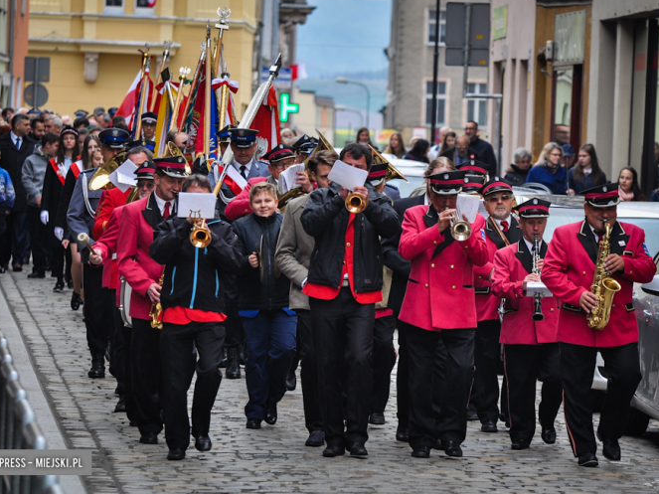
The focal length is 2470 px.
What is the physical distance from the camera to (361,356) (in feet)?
52.5

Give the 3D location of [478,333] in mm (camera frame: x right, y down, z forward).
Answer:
(1115, 646, 18444)

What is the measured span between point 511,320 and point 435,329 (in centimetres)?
151

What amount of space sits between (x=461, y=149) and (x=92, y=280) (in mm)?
19467

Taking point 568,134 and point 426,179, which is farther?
point 568,134

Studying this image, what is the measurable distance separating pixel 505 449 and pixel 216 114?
1120cm

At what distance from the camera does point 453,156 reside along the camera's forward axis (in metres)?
39.6

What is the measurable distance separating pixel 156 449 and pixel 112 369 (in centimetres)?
355

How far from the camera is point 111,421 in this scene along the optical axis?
57.9 ft

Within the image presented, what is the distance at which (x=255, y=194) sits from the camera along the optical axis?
18.2 m

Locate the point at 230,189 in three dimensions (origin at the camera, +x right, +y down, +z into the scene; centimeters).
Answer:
(-90, -52, 2244)

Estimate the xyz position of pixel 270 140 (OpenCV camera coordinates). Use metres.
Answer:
(-0.65, -1.18, 27.40)

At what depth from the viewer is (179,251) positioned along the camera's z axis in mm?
15377

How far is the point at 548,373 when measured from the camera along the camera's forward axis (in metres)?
17.2

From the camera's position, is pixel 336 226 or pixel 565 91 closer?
pixel 336 226

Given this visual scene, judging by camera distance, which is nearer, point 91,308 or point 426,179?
point 426,179

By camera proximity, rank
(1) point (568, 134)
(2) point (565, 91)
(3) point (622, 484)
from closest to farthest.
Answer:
(3) point (622, 484) → (1) point (568, 134) → (2) point (565, 91)

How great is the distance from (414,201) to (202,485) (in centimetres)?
454

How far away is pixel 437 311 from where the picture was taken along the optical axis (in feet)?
52.2

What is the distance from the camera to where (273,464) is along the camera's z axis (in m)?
15.4

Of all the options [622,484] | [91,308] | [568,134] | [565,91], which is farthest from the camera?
[565,91]

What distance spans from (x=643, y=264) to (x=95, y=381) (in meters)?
6.44

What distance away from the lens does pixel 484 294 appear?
18.0m
